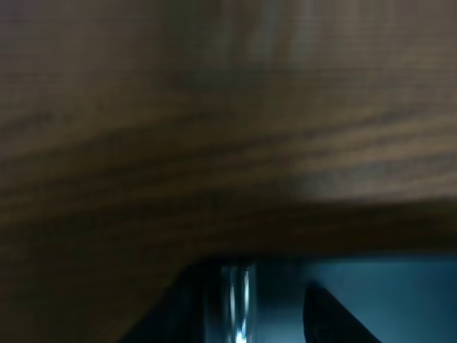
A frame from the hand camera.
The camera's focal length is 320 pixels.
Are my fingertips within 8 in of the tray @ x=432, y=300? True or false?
true
